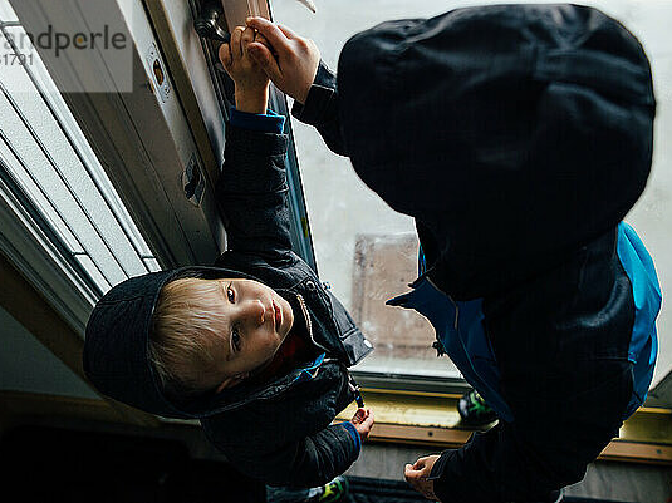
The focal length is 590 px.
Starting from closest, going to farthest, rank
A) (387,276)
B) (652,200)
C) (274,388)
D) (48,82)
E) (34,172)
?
(48,82) < (34,172) < (274,388) < (652,200) < (387,276)

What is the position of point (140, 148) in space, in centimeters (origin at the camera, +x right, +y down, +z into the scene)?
(-21, -11, 62)

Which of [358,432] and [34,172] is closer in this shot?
[34,172]

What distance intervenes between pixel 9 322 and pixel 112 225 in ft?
1.28

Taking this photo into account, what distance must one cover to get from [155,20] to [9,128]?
224mm

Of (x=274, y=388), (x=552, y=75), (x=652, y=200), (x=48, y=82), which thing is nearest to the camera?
(x=552, y=75)

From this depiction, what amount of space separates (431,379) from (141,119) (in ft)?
3.30

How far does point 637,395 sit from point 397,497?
0.73 meters

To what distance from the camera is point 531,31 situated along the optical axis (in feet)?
1.38

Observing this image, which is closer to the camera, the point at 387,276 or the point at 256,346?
the point at 256,346

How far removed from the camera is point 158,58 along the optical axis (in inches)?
21.7

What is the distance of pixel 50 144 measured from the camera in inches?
25.6

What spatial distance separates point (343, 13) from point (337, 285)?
624mm

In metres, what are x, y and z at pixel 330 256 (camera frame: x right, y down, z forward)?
(-0.01, 0.01, 1.23)

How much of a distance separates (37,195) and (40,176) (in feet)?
0.14

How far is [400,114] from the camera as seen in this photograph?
45 centimetres

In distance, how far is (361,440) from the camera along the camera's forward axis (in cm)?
113

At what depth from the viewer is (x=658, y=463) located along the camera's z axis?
1317mm

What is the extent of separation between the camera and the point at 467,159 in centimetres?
44

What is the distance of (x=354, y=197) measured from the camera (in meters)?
1.11

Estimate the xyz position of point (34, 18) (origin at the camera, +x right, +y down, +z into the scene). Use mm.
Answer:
(-246, -190, 474)

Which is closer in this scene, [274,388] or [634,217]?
[274,388]

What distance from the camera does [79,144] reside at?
0.65 m
